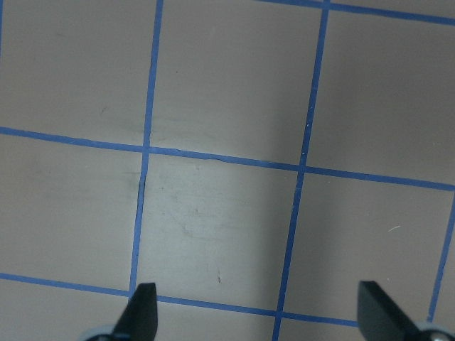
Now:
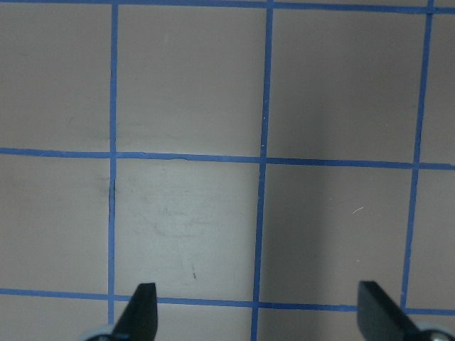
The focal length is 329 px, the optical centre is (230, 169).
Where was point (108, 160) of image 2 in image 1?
[140, 154]
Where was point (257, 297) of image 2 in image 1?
[281, 307]
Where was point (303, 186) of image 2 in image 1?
[341, 199]
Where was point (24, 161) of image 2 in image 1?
[52, 148]
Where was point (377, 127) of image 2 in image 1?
[424, 145]
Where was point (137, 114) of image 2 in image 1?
[175, 108]
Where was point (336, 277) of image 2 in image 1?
hidden
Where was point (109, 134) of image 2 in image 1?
[144, 127]
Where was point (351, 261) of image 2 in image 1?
[381, 279]
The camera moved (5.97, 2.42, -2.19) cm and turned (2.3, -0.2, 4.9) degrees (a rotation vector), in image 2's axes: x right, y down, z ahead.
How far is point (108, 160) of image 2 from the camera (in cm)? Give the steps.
Same point in image 1: (140, 154)
Lens distortion: small
Without the rotation = (140, 154) rotated by (-2.3, 0.2, -4.9) degrees = (141, 175)
Shift in x = 141 - 108 = 33 px
Pixels from centre = 141 - 230 = -89 px
Depth = (focal length · move right - pixels from centre · move ahead) / shift = (329 · 5.97 - (-89) · (-2.19)) / 33 = (1964.13 - 194.91) / 33 = 1769.22 / 33 = 53.6 cm
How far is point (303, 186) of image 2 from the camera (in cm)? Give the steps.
Same point in image 1: (341, 199)
Lens distortion: small
Without the rotation = (341, 199) rotated by (-2.3, 0.2, -4.9) degrees = (345, 203)
Shift in x = 345 - 303 = 42 px
Pixels from centre = 345 - 230 = 115 px
Depth = (focal length · move right - pixels from centre · move ahead) / shift = (329 · 5.97 - 115 · (-2.19)) / 42 = (1964.13 - (-251.85)) / 42 = 2215.98 / 42 = 52.8 cm
